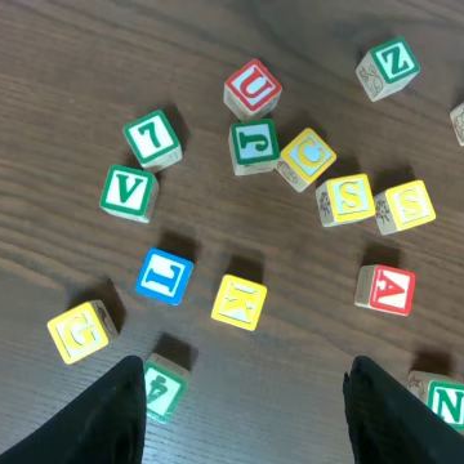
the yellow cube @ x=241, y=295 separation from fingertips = 18cm.
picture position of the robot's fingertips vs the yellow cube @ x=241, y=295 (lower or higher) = Lower.
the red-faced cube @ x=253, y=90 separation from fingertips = 24cm.
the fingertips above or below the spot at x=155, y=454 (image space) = Above.
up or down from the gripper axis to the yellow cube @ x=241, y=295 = Down.
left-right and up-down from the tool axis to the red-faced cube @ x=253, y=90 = 1cm right, 3cm up.
